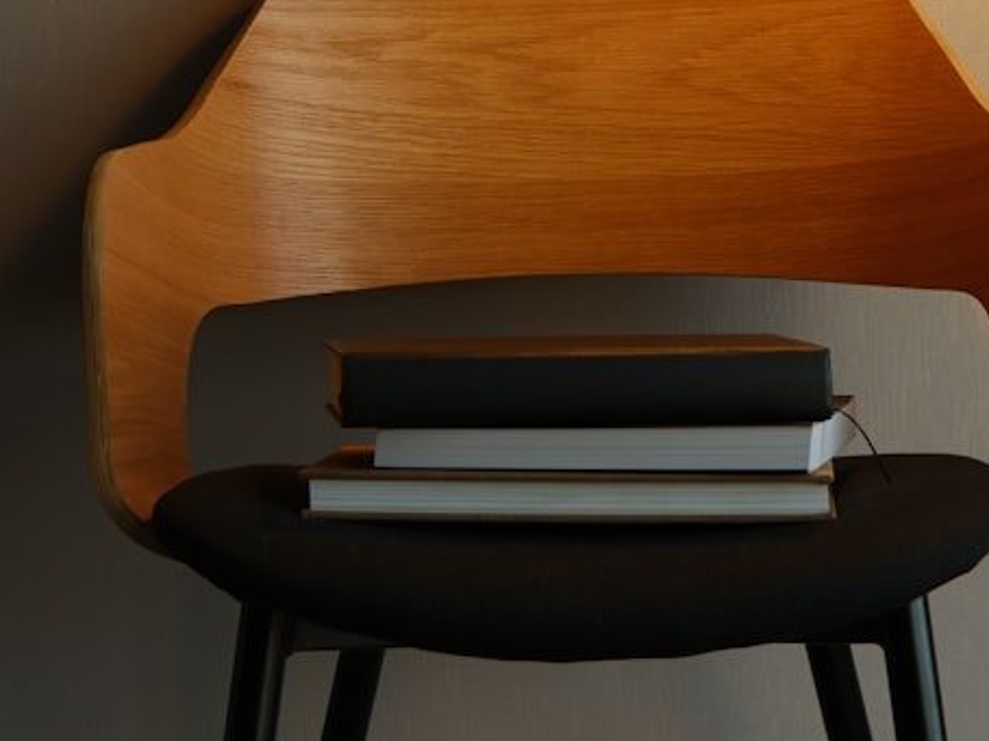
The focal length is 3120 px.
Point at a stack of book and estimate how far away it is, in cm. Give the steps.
Location: (583, 431)
Edge pixels: (309, 466), (853, 426)
Size in pixels = sqrt((853 - 309)**2 + (466 - 426)**2) = 545 px
Physical size ~ 29.4 cm
Distance from the camera = focal length * physical size / size in pixels = 3120 * 29.4 / 545 = 168.3 cm
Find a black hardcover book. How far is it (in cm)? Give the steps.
Location: (581, 379)
Edge pixels: (333, 383), (829, 379)
Size in pixels = sqrt((829 - 333)**2 + (383 - 379)**2) = 496 px
Physical size ~ 26.9 cm
Distance from the camera = focal length * physical size / size in pixels = 3120 * 26.9 / 496 = 169.2 cm
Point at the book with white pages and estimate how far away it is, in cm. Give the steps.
Location: (620, 446)
Edge pixels: (377, 450), (855, 437)
Size in pixels = sqrt((855 - 377)**2 + (450 - 437)**2) = 478 px
Physical size ~ 25.8 cm
Distance from the camera = focal length * physical size / size in pixels = 3120 * 25.8 / 478 = 168.4 cm
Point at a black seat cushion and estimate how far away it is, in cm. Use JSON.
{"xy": [592, 566], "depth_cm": 160.5}
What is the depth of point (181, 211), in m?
1.92
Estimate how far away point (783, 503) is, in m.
1.67
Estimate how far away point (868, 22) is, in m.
2.06
